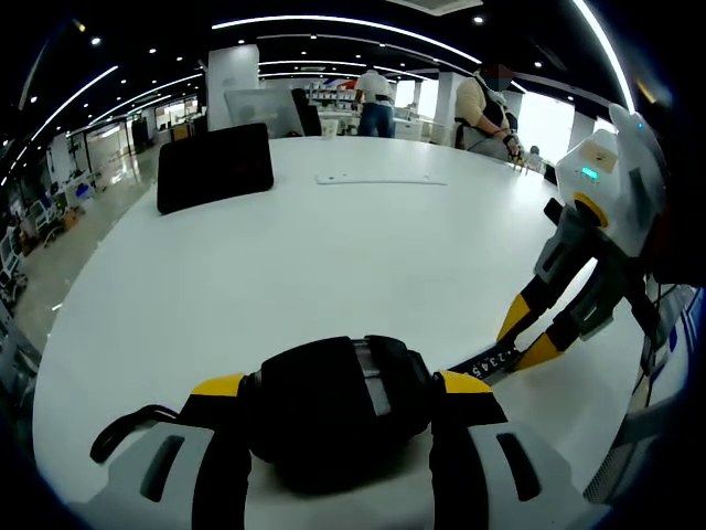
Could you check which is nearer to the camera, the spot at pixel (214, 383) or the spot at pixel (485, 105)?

The spot at pixel (214, 383)

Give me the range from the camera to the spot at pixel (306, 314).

199 millimetres

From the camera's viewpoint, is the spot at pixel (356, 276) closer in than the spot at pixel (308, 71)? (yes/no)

Yes

